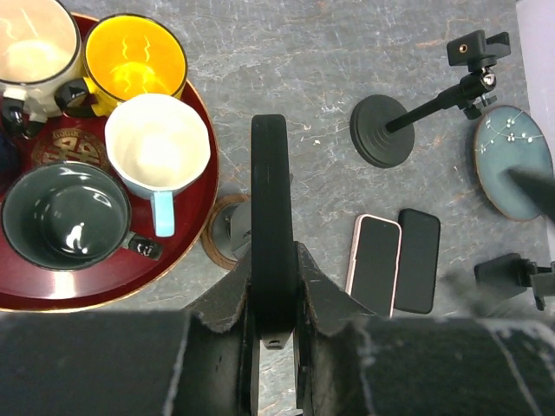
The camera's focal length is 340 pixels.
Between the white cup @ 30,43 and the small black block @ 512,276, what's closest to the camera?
white cup

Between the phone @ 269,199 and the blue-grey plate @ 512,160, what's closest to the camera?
phone

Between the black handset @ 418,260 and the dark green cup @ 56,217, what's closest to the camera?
dark green cup

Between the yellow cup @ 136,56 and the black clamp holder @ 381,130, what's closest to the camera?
yellow cup

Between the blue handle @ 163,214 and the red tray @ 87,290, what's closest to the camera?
blue handle

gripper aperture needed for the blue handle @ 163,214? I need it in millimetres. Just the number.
17

